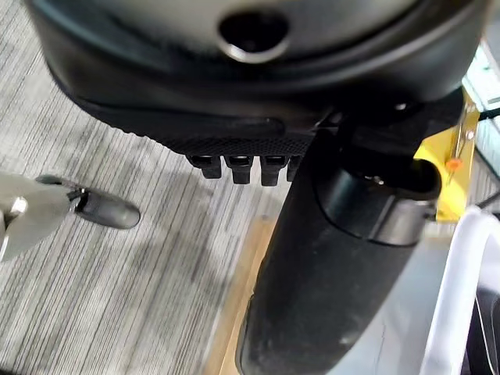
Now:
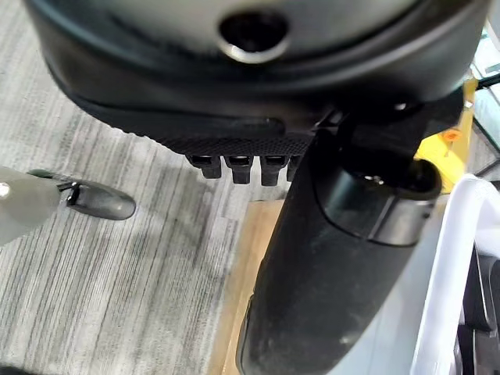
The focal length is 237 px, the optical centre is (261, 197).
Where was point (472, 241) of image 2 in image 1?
[474, 277]
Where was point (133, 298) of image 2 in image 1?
[129, 308]
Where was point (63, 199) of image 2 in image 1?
[71, 208]
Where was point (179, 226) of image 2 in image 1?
[181, 239]
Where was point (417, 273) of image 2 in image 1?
[419, 306]
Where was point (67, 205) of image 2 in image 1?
[74, 212]
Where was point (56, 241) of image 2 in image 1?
[59, 247]
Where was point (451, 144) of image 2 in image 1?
[453, 173]
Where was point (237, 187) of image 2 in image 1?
[241, 203]
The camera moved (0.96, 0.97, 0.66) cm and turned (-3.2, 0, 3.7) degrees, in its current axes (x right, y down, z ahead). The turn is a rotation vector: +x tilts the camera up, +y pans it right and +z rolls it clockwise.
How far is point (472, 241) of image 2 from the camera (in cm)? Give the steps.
In image 1: (474, 277)
Lens distortion: small
With the camera's turn undone = (474, 277) rotated by (3.2, 0, -3.7) degrees = (475, 249)
Shift in y = 249 − 241 = 8 px, too small to triangulate
Depth ≈ 23.7 cm
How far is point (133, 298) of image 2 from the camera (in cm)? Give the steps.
In image 1: (129, 308)
Lens distortion: small
With the camera's turn undone = (129, 308) rotated by (3.2, 0, -3.7) degrees = (139, 300)
Shift in x = 139 − 133 = 6 px, too small to triangulate
Depth ≈ 52.0 cm
